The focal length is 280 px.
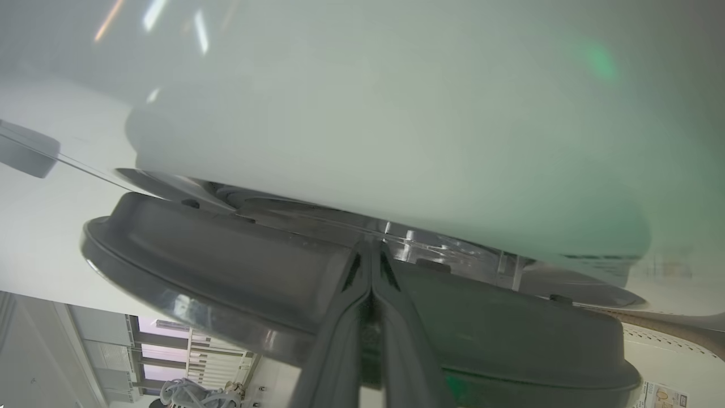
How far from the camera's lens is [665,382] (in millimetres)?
394

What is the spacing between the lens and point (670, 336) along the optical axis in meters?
0.359

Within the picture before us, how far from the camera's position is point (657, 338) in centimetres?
37.1
